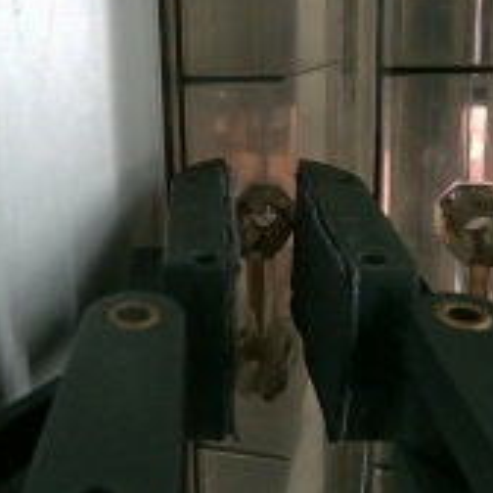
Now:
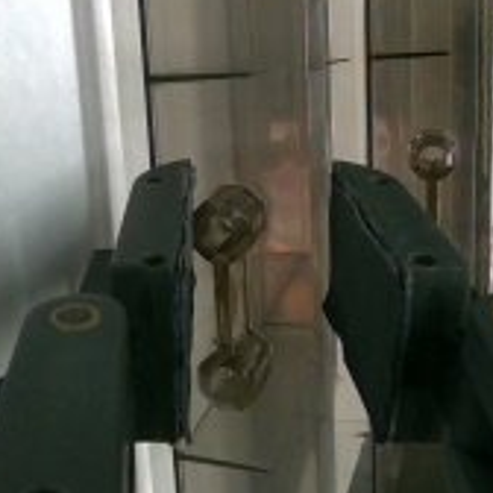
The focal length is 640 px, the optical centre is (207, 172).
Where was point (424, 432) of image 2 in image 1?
on the gripper
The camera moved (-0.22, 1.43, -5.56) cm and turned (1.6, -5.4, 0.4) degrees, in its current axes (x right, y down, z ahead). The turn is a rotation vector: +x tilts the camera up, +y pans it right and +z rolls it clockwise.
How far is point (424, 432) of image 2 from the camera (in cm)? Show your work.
In image 1: it moves with the camera, so can't triangulate
Estimated depth ≈ 7.6 cm
